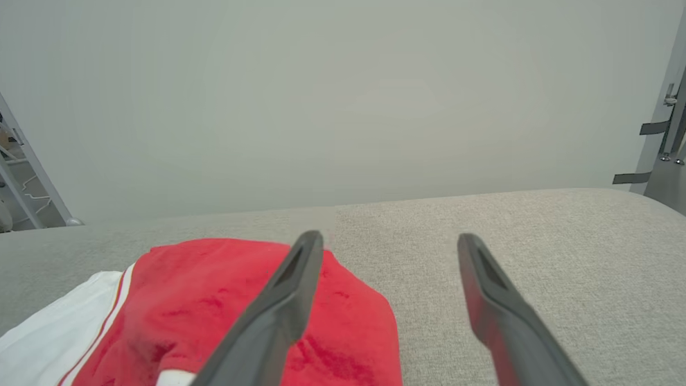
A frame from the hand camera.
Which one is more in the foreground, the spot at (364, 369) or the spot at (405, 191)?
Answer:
The spot at (364, 369).
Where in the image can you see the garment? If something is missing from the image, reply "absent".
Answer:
(190, 319)
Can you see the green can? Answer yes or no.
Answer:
No.
